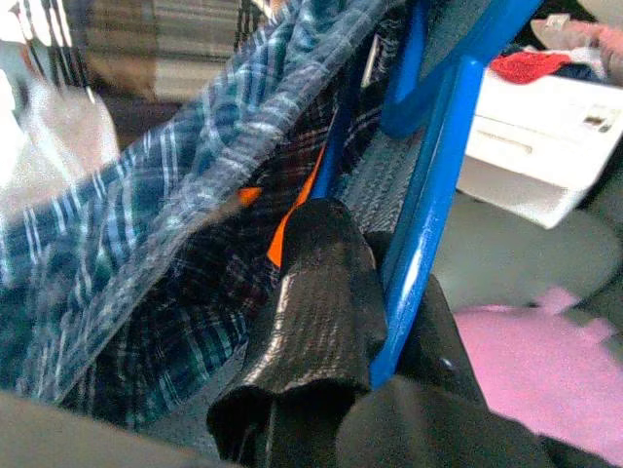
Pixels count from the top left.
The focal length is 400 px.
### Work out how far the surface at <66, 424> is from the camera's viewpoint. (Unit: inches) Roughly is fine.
It's roughly 2 inches from the lens.

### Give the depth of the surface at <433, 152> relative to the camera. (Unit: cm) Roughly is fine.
About 7 centimeters.

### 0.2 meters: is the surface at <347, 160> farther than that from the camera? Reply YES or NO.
NO.

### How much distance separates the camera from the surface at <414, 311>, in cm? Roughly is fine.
Estimated at 6 centimeters.

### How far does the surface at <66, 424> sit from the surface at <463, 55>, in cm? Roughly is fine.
Close to 8 centimeters.

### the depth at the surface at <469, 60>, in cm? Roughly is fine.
Looks like 7 centimeters.

